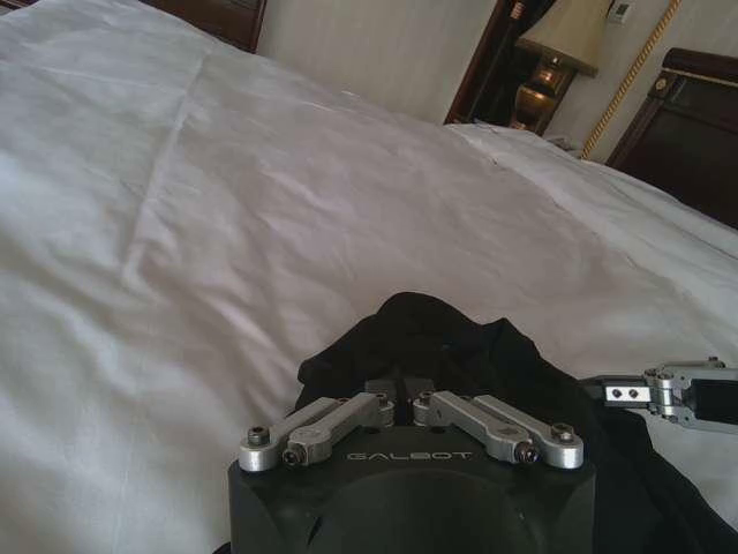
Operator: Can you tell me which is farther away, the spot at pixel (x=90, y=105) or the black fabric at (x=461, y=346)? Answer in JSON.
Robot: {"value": "spot at pixel (x=90, y=105)"}
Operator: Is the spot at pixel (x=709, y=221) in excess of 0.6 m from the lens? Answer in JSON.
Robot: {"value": true}
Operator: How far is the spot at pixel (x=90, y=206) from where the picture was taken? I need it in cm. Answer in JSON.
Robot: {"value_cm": 31.7}
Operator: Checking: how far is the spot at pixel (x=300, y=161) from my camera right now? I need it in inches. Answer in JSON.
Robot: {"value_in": 23.3}
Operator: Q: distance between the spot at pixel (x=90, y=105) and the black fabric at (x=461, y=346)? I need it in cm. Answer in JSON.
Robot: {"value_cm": 47.0}
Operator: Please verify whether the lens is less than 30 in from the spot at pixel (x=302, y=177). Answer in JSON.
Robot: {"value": true}
